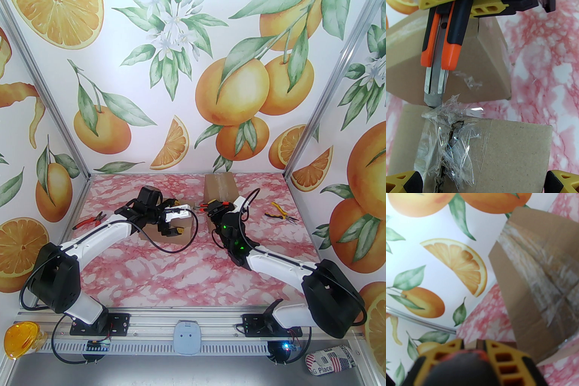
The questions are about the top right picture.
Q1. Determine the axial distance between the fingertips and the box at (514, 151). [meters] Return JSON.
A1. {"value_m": 0.007}

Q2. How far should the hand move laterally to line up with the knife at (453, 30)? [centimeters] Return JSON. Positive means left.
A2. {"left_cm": 1.2}

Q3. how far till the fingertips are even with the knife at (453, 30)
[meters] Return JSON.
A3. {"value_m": 0.049}

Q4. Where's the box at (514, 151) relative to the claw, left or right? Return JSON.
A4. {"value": "right"}

